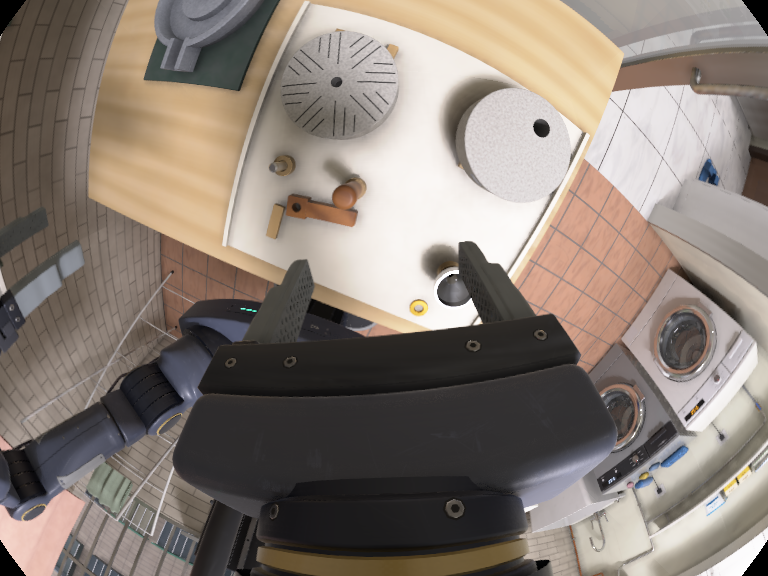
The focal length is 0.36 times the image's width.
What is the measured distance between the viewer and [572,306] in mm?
1326

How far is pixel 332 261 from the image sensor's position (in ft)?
1.277

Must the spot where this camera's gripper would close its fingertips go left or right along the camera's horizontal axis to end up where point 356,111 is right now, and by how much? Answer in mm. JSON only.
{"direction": "left", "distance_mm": 29}

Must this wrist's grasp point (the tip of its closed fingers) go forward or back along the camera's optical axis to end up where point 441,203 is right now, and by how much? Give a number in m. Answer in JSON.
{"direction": "forward", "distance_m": 0.177}

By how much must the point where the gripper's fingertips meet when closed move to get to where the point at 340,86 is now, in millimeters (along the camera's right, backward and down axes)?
(-46, -72, -198)

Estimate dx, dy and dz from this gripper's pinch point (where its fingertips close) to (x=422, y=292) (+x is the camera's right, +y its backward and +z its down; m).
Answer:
(0.057, -0.240, 0.021)

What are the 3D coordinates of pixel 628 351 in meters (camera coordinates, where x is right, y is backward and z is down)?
(1.760, -1.407, 0.457)

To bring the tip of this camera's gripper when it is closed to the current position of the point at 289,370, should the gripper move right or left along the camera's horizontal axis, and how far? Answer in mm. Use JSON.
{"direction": "left", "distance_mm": 26}

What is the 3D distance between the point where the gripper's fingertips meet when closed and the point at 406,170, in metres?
0.210

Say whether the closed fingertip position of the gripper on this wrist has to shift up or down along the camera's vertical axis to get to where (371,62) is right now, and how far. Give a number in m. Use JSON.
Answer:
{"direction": "up", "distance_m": 0.220}

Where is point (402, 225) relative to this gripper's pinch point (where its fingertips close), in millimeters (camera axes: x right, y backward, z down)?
(24, -195, -68)

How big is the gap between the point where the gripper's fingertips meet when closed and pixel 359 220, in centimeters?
21.2

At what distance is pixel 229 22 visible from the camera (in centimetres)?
19.5

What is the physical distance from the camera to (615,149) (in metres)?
0.900

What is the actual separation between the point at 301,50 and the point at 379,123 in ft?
0.416

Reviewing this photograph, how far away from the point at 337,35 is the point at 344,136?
0.122 meters

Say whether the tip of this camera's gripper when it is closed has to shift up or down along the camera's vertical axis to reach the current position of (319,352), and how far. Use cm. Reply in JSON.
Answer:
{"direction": "down", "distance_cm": 3.2}

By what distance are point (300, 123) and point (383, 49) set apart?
121mm

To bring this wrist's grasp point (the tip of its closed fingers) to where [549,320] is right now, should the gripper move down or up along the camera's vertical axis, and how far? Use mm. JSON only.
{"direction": "down", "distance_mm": 24}

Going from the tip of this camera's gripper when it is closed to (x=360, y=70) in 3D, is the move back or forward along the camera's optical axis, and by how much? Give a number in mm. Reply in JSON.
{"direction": "forward", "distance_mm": 62}
